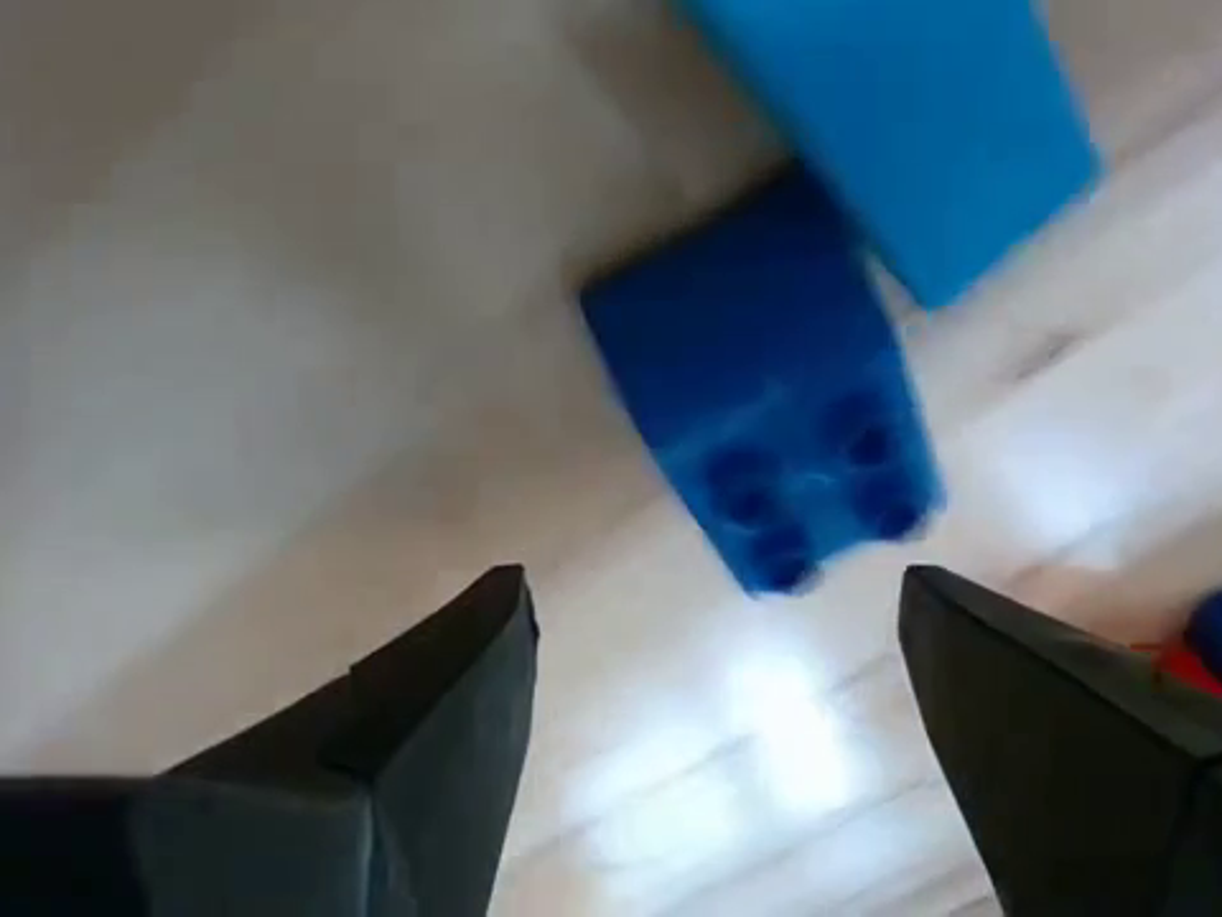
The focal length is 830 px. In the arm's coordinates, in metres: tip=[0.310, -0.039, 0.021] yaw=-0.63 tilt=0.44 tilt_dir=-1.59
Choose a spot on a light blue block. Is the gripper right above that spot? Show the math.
Light blue block: pixel (897, 115)
Where the gripper would land: (723, 578)
Gap right in the image ≈ 0.016 m
Gap up in the image ≈ 0.058 m
Image right, in the arm's axes = (cos(yaw), sin(yaw)) = (cos(-0.63), sin(-0.63)) = (0.808, -0.589)
Image up, in the arm's axes = (-sin(yaw), cos(yaw)) = (0.589, 0.808)
Move = gap right × image right + gap up × image up = 0.016 × (0.808, -0.589) + 0.058 × (0.589, 0.808) = (0.047, 0.037) m
Target = tip + move = (0.310, -0.039) + (0.047, 0.037) = (0.357, -0.002) m
Length of the move = √(0.047² + 0.037²) = 0.060 m
Lined up (within 0.02 m)? 0.060 ≥ 0.02, so no
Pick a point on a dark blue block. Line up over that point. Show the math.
Dark blue block: pixel (782, 419)
Where the gripper would land: (723, 578)
Gap right in the image ≈ 0.007 m
Gap up in the image ≈ 0.025 m
Image right, in the arm's axes = (cos(yaw), sin(yaw)) = (cos(-0.63), sin(-0.63)) = (0.808, -0.589)
Image up, in the arm's axes = (-sin(yaw), cos(yaw)) = (0.589, 0.808)
Move = gap right × image right + gap up × image up = 0.007 × (0.808, -0.589) + 0.025 × (0.589, 0.808) = (0.020, 0.016) m
Target = tip + move = (0.310, -0.039) + (0.020, 0.016) = (0.330, -0.023) m
Length of the move = √(0.020² + 0.016²) = 0.026 m
Lined up before the move (within 0.02 m)? 0.026 ≥ 0.02, so no
